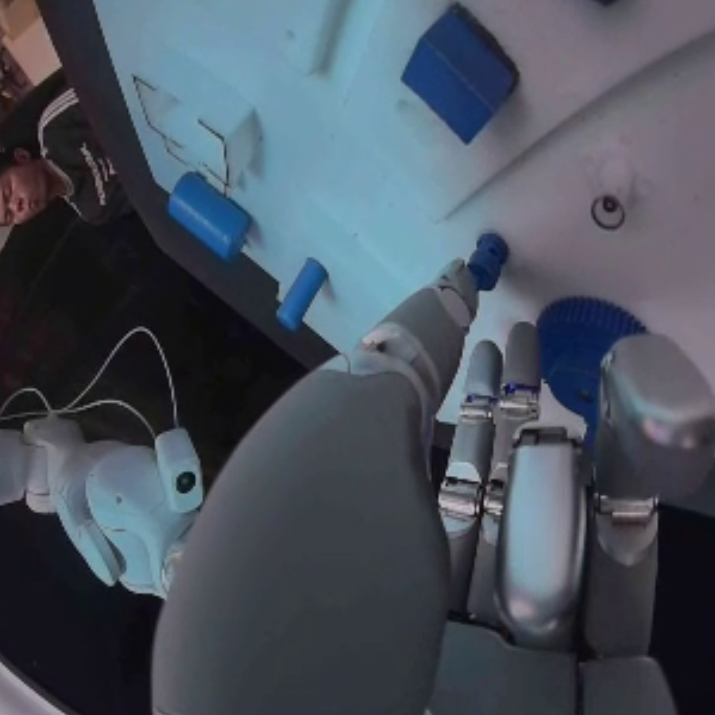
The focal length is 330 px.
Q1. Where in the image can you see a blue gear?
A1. <589, 356>

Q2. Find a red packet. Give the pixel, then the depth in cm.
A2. red packet not visible

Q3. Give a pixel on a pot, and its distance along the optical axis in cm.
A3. not in view

